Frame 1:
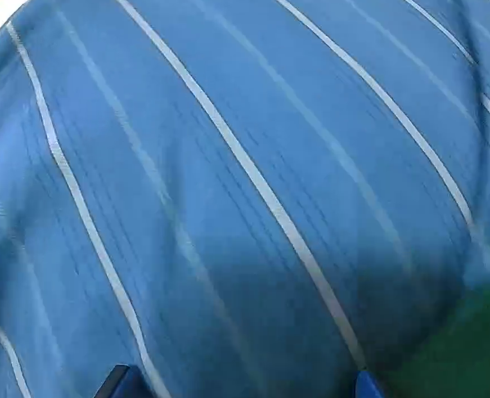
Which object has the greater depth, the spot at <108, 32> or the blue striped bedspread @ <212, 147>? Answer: the spot at <108, 32>
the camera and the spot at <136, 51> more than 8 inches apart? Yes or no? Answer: no
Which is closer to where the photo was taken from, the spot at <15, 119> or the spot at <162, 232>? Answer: the spot at <162, 232>
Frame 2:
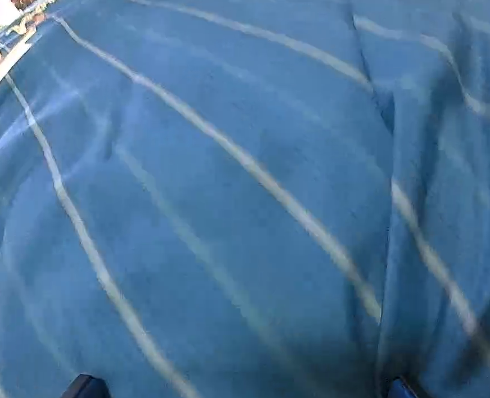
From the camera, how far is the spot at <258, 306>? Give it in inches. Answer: 4.2 inches
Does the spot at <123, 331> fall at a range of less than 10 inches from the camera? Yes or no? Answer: yes
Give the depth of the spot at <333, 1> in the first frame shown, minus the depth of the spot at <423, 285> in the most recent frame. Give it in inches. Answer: 1.8 inches
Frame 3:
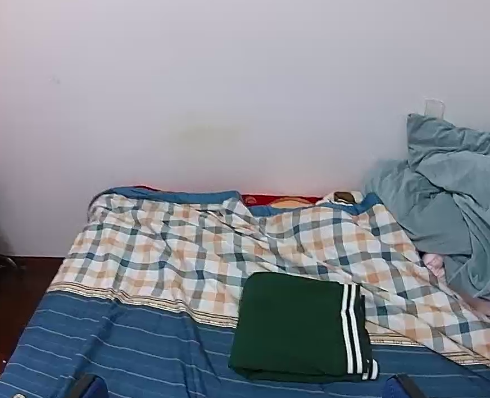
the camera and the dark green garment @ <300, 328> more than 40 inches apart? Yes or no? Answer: no
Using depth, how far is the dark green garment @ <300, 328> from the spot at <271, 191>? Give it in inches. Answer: 26.6 inches
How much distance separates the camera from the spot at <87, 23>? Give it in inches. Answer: 40.3 inches
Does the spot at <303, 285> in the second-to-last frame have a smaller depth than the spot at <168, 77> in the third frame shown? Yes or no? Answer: yes
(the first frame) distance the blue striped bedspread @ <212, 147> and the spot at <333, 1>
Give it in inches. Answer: 4.0 inches
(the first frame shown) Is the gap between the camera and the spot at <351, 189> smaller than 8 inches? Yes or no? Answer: yes
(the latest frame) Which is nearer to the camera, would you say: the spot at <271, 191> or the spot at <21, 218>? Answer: the spot at <271, 191>
